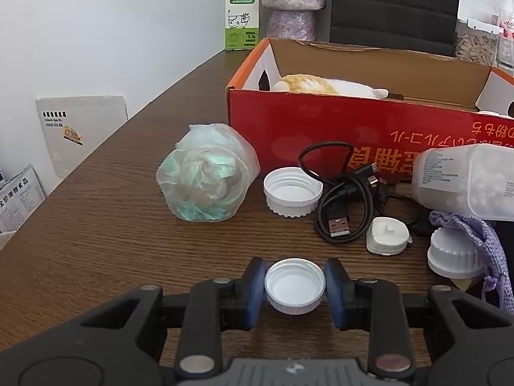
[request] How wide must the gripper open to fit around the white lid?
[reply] ~0.040 m.
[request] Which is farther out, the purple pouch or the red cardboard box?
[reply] The red cardboard box.
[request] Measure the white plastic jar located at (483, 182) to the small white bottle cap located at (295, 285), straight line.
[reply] ~0.113 m.
